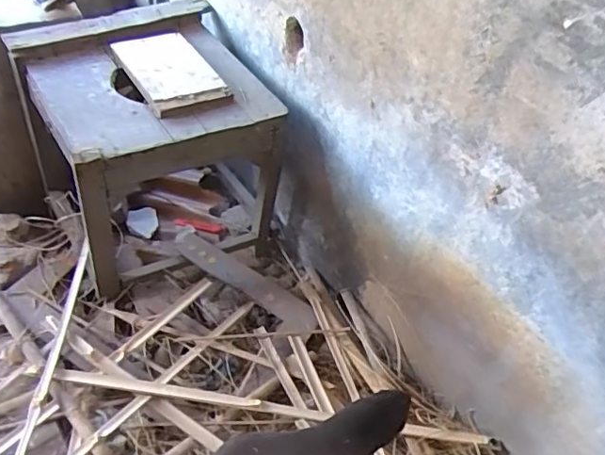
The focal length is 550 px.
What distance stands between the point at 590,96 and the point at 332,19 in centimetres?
47.7

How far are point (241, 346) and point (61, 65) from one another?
0.67 meters

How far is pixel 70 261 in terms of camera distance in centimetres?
118.1

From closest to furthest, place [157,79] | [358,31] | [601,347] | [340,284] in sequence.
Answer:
[601,347]
[358,31]
[157,79]
[340,284]

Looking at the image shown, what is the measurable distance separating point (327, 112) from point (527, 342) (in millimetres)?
540

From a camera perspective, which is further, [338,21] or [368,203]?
[368,203]

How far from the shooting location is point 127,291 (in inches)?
47.10

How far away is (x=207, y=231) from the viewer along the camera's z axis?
140.0 cm

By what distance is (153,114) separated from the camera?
1.01 metres

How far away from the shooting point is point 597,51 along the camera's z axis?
0.63 meters

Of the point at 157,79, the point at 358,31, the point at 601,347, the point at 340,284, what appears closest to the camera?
the point at 601,347

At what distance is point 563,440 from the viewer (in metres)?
0.88

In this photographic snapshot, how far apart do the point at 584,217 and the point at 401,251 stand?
377 mm

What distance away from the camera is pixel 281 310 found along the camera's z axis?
121.3cm

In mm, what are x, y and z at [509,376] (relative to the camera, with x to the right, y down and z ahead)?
(347, 250, 924)

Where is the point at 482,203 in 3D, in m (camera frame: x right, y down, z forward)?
(0.272, -0.035, 0.843)

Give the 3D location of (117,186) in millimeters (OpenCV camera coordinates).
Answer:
(-335, -75, 986)

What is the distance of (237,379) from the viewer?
1.10 metres

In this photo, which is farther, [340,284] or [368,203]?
[340,284]

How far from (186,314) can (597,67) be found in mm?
911

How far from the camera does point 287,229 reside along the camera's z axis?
4.437ft

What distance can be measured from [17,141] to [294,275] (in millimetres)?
709

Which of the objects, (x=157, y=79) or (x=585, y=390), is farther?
(x=157, y=79)
